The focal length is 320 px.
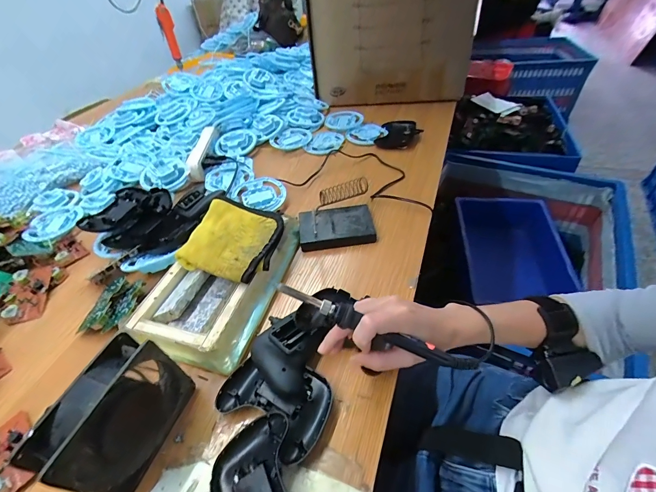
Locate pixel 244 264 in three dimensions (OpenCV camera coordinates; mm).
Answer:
(-119, 27, 452)

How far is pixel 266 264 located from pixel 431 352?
0.852 feet

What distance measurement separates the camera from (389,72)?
921mm

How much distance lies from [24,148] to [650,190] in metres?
2.676

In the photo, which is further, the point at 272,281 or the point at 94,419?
the point at 272,281

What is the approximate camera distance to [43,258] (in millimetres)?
563

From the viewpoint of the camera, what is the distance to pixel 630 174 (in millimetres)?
2008

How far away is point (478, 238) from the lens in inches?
49.87

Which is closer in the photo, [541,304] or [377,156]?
[541,304]

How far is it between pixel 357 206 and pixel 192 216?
300mm

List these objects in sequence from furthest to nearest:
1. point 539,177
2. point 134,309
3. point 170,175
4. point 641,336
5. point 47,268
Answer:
point 539,177, point 170,175, point 47,268, point 134,309, point 641,336

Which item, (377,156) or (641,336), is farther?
(377,156)

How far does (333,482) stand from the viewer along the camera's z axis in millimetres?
308

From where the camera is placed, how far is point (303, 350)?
1.253 ft

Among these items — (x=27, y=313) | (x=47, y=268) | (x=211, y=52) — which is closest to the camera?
(x=27, y=313)

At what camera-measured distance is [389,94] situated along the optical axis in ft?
3.099

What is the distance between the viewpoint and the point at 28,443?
0.820ft

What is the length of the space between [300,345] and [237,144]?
0.572m

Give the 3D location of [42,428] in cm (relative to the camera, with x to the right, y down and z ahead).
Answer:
(-23.2, 14.8, 25.8)

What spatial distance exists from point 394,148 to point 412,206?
253 millimetres

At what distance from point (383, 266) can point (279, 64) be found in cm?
99.2

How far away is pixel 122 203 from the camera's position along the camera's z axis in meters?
0.609

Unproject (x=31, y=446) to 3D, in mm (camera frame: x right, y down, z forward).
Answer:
(-234, 157, 250)
